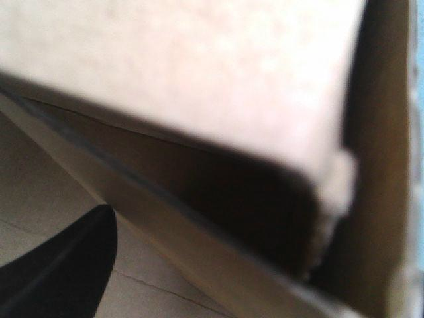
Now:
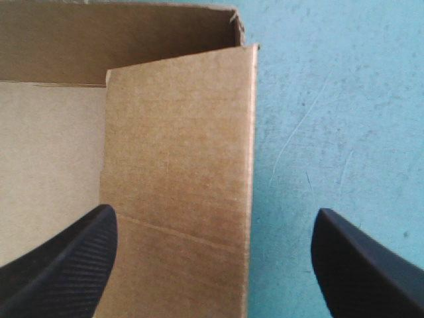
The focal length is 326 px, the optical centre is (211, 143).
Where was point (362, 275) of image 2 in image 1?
on the gripper
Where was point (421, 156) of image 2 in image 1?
out of view
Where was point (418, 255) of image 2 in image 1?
out of view
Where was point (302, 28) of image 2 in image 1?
out of view
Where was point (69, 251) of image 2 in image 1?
on the gripper
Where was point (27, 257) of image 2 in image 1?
on the gripper
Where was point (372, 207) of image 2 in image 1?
out of view
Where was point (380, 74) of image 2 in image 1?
out of view
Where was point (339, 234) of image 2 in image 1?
on the gripper
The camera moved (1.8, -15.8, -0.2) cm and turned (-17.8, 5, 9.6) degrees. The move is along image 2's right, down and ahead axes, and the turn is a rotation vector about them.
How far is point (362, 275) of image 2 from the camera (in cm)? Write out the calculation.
Same point in image 1: it moves with the camera, so can't triangulate
Depth by eye ≈ 8.7 cm
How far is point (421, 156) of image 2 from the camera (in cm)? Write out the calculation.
Same point in image 1: out of view, so can't triangulate
Depth by eye ≈ 23.6 cm
